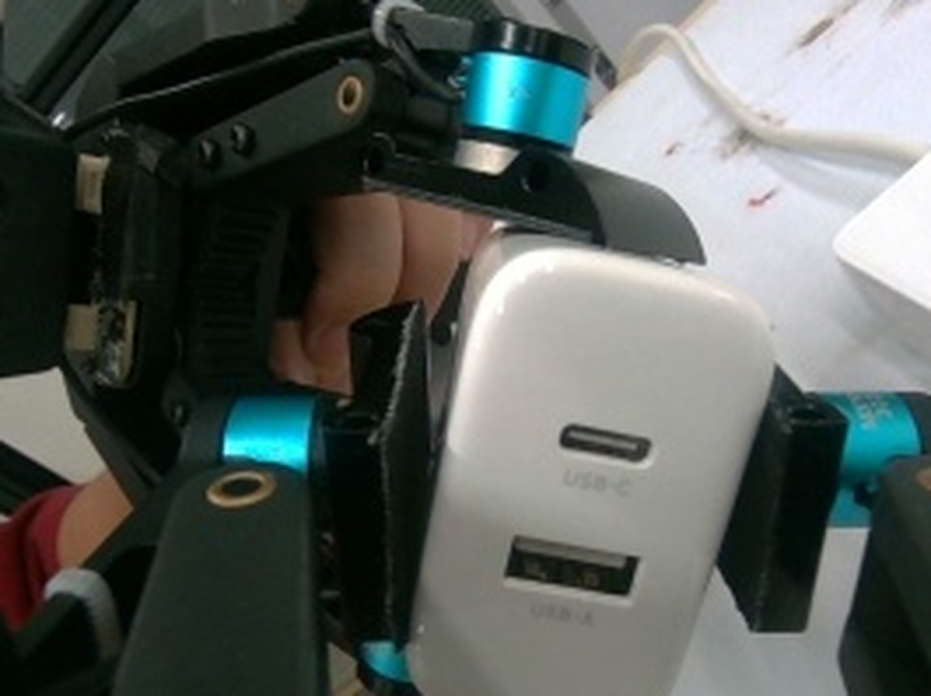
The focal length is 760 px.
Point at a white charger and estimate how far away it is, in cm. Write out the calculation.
Position in the image: (614, 351)
Opposite edges: (437, 464), (727, 517)
Size in pixels = sqrt((727 - 437)^2 + (517 - 464)^2) = 295 px
Actual size: about 3.4 cm
Depth = focal length * actual size / size in pixels = 760 * 3.4 / 295 = 8.8 cm
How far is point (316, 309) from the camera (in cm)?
16.7
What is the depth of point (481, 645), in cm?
9.0
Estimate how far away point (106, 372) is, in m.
0.145
